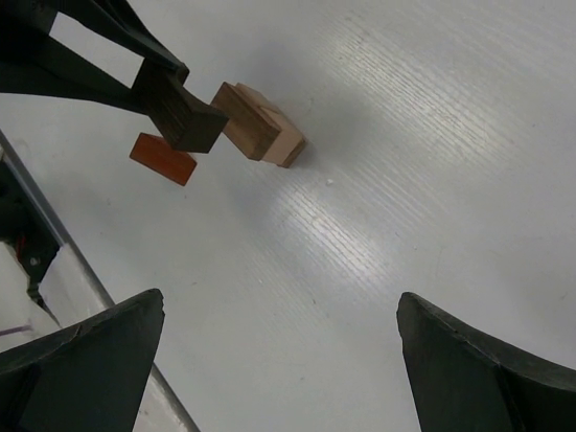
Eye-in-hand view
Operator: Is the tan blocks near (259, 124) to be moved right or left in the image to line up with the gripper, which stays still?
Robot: right
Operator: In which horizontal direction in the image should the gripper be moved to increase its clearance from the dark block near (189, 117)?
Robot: right
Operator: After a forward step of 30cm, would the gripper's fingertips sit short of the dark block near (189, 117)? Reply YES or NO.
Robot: NO
